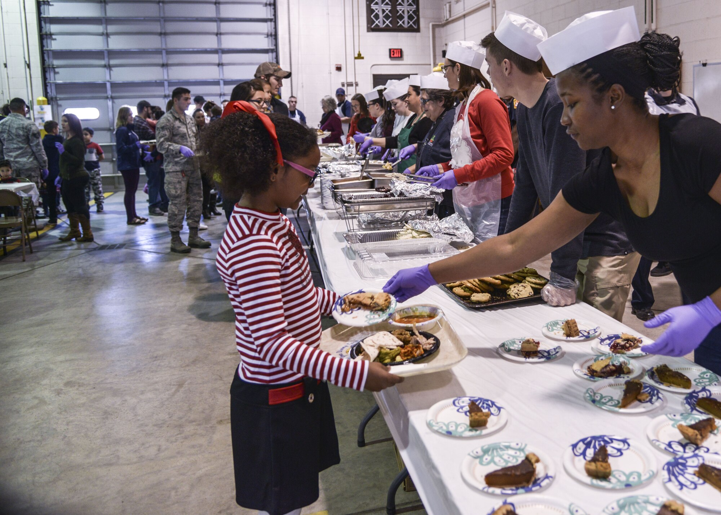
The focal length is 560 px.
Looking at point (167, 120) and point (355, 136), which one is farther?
point (355, 136)

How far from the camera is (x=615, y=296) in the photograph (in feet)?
5.80

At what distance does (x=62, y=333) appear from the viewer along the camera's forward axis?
3.76 metres

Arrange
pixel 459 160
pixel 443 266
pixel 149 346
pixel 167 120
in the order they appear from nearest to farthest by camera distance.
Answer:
1. pixel 443 266
2. pixel 459 160
3. pixel 149 346
4. pixel 167 120

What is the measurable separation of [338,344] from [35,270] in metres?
5.05

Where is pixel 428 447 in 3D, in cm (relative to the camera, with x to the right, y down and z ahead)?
(12, 33, 98)

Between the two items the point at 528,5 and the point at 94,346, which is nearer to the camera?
the point at 94,346

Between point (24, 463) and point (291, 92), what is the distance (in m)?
10.4

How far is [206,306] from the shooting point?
166 inches

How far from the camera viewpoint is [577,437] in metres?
0.97

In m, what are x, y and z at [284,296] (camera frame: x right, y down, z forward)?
(-0.17, 0.09, 1.24)

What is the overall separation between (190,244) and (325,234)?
371 cm

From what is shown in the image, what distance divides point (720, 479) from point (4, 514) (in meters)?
1.80

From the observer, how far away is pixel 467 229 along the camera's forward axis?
7.77ft

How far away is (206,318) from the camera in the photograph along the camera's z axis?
12.9 ft

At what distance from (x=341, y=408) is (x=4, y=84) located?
36.8 feet

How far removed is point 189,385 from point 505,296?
6.25 feet

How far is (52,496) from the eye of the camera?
82.0 inches

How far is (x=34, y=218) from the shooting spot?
20.5 ft

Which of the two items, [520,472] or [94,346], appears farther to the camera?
[94,346]

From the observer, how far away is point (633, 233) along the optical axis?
50.1 inches

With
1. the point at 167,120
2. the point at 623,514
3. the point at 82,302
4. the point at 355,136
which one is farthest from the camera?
the point at 355,136

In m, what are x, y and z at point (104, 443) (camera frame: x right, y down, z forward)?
(-1.11, 0.81, 2.42)
